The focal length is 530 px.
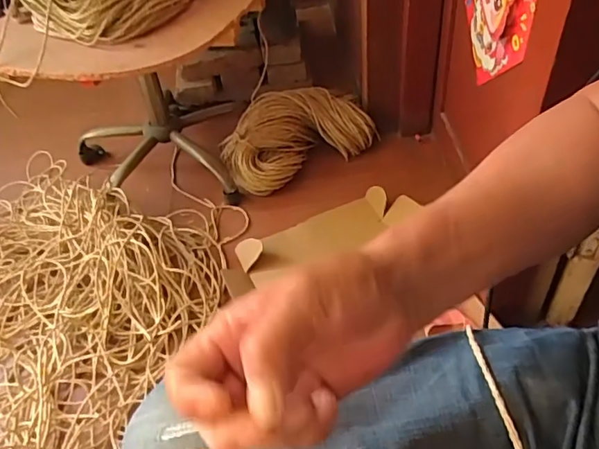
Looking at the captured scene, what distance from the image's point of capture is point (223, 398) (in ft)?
0.832

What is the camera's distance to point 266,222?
1.164 meters

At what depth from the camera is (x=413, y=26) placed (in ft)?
3.710

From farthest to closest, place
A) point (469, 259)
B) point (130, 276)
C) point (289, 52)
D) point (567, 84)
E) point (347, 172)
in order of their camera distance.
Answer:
1. point (289, 52)
2. point (347, 172)
3. point (130, 276)
4. point (567, 84)
5. point (469, 259)

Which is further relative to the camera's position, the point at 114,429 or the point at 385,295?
the point at 114,429

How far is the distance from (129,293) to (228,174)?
345 mm

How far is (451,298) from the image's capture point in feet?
1.087

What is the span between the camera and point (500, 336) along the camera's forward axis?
415 millimetres

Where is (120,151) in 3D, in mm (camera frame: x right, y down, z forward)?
(-456, -186, 1335)

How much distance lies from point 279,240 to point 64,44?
534mm

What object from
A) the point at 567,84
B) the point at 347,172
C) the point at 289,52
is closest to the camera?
the point at 567,84

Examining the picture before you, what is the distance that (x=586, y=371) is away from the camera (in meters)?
0.372

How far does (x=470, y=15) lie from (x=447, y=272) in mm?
749

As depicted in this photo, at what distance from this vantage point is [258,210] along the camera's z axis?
3.858 feet

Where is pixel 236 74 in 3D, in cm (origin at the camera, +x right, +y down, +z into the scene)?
(-16.6, -39.6, 138.6)

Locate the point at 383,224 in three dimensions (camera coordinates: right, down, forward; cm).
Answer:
(17.5, 0.1, 110.2)

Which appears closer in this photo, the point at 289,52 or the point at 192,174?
the point at 192,174

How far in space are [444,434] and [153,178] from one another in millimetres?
1053

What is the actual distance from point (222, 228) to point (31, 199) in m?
0.439

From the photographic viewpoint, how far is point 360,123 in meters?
1.264

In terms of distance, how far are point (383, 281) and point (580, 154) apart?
188 mm

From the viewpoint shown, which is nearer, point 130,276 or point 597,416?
point 597,416

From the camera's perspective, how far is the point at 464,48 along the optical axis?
102.3 centimetres
